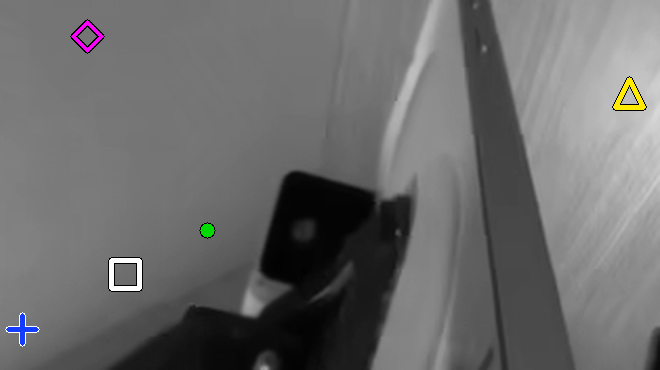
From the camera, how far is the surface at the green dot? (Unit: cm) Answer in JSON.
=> {"answer_cm": 88.3}
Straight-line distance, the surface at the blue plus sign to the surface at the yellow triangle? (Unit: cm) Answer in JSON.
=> {"answer_cm": 67.4}
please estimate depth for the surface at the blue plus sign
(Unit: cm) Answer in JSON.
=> {"answer_cm": 80.5}
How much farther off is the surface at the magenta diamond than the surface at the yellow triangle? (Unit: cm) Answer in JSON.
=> {"answer_cm": 10.2}
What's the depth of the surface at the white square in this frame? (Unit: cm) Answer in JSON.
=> {"answer_cm": 84.6}
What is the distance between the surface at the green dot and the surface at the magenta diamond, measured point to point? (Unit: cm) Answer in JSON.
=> {"answer_cm": 35.3}
